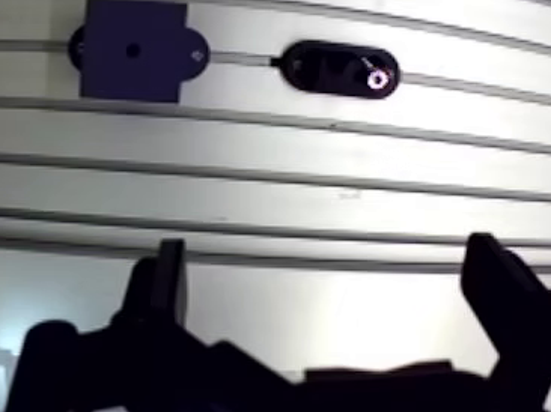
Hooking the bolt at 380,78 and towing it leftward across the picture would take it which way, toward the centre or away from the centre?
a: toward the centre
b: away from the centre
a
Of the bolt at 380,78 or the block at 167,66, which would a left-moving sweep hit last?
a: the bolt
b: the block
b
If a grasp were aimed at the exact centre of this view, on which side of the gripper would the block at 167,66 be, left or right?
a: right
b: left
b
